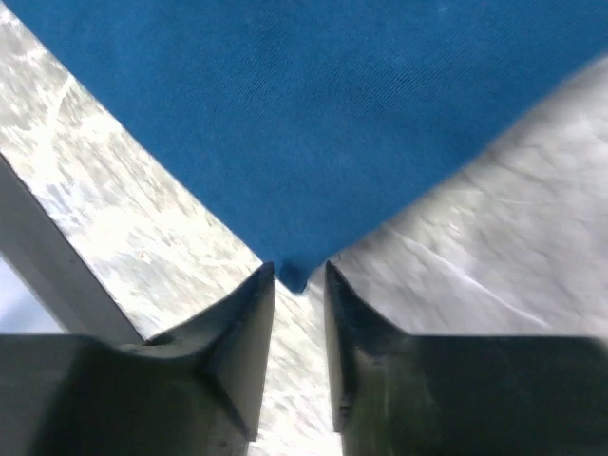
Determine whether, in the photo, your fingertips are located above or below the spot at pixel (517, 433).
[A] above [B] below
A
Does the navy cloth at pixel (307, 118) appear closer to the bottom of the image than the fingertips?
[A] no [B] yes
A
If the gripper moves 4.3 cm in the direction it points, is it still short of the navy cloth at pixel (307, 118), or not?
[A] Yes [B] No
B
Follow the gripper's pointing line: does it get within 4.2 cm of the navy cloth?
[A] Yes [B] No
B
